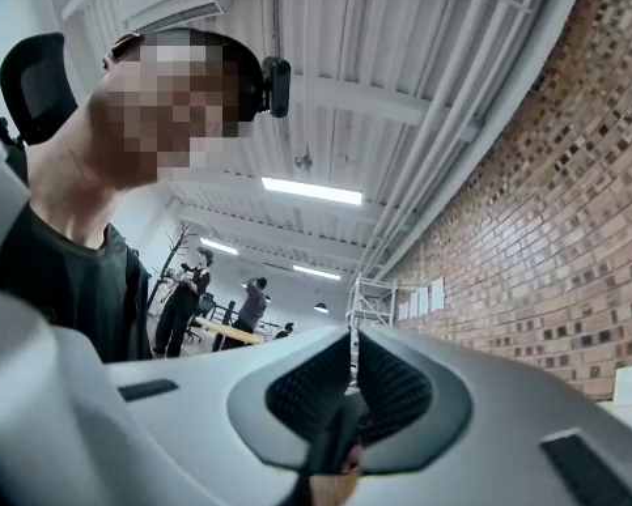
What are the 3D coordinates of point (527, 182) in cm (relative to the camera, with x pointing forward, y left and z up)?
(62.9, -111.1, 34.3)

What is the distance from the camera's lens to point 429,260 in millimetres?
1775

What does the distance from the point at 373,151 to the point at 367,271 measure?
241.9cm

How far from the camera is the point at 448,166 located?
1.615 metres

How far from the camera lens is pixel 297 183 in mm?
1838

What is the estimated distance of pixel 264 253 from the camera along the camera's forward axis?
4337 mm

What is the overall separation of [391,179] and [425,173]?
0.654m

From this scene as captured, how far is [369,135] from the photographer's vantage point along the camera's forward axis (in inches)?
67.33

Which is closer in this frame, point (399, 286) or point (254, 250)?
point (399, 286)

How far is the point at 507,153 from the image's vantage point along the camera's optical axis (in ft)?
2.545

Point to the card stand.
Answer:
(631, 385)

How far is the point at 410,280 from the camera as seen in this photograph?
219.1 cm

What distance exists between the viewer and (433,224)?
1795 millimetres

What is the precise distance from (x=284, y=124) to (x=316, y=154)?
1.618 feet

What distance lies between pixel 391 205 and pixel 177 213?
4231mm

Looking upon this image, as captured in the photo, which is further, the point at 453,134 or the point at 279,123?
the point at 279,123

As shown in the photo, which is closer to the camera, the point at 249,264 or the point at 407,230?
the point at 407,230

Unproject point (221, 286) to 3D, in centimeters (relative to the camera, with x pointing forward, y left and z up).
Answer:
(442.9, 212.5, -78.8)
